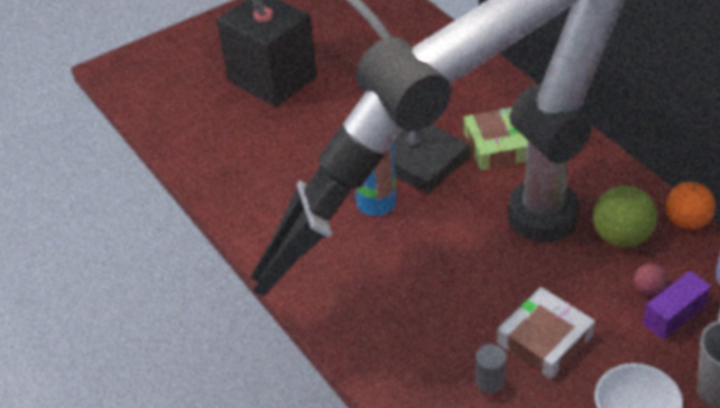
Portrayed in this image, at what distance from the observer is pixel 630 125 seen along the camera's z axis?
77.61 inches

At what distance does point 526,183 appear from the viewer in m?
1.403

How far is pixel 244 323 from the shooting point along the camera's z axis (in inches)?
92.58

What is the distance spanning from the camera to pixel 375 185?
4.712 ft

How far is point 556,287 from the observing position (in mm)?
1380

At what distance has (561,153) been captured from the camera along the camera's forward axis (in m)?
1.326

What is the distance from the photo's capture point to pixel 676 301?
4.283ft

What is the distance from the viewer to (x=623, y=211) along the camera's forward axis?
53.98 inches

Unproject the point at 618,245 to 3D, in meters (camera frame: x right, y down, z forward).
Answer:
(0.326, 0.053, 1.399)

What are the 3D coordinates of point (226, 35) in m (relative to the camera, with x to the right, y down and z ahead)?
(-0.192, -0.241, 1.622)

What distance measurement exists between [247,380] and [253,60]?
33.49 inches

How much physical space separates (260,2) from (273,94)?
13.6 cm

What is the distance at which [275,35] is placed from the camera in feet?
5.172

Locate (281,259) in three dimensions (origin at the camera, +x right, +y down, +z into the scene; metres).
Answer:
(-0.083, 0.058, 1.196)

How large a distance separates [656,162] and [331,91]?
2.098 feet
